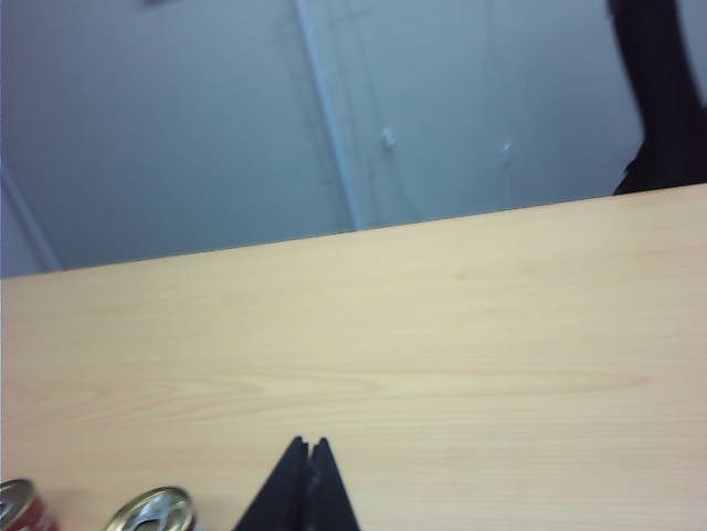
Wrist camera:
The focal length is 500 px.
displacement to the dark red can, fingertip origin, gripper axes
left by 21.4 cm; down by 22.6 cm; forward by 12.8 cm
